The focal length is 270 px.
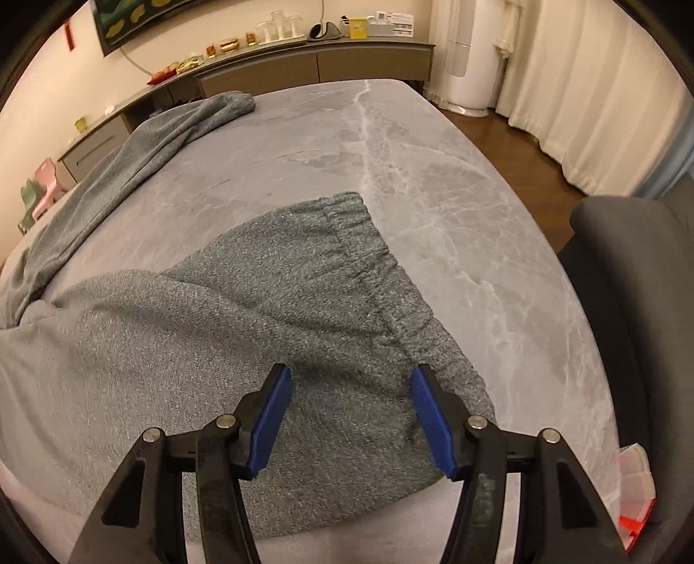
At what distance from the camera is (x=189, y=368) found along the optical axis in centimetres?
12.5

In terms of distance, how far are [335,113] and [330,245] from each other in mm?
206

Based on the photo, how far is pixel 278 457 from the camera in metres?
0.106

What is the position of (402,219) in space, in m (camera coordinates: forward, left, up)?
(0.170, -0.035, 0.052)

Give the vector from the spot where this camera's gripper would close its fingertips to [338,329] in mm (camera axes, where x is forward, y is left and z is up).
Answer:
(4, 7, 21)

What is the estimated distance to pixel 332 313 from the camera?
137mm

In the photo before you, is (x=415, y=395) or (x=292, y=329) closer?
(x=415, y=395)

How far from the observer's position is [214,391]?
0.393ft

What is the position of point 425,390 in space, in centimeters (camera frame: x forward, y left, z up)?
(9.5, -2.9, -3.5)

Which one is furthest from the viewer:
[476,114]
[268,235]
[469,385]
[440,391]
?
[476,114]

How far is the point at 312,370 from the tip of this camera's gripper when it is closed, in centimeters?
2.0

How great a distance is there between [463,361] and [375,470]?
0.223 feet

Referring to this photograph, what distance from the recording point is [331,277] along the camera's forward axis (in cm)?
14.6

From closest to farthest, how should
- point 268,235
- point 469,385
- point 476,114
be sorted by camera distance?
point 469,385
point 268,235
point 476,114

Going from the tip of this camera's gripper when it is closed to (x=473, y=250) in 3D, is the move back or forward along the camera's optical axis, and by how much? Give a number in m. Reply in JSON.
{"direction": "forward", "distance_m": 0.028}

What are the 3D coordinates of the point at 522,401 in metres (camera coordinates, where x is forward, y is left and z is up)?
(0.113, -0.092, -0.055)

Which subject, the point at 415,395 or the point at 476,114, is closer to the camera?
the point at 415,395

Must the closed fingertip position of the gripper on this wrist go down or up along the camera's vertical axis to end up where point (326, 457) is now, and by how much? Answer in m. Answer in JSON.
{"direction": "down", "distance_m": 0.036}

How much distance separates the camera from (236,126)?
9.99 inches

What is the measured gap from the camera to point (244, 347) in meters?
0.130

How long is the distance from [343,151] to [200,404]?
22.1cm

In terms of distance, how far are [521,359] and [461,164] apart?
0.174 meters

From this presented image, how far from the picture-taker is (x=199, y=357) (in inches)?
5.01

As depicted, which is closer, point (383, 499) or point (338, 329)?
point (383, 499)

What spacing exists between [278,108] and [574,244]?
57.9 centimetres

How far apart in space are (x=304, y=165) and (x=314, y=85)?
244mm

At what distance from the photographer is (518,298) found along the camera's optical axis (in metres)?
0.140
